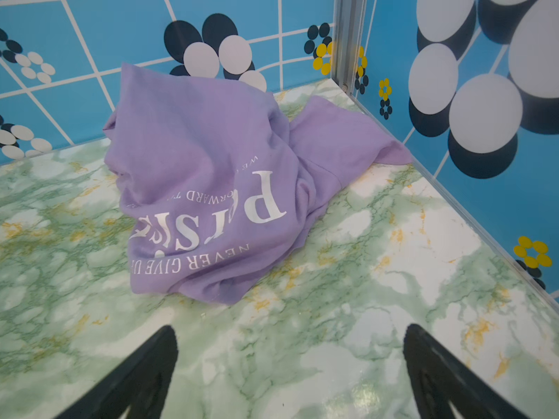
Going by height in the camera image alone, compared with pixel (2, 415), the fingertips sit higher.
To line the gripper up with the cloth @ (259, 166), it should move 2.3 cm to the left and 1.6 cm up.
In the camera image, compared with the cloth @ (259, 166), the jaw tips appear lower.
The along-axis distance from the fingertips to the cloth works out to 15.4 cm.
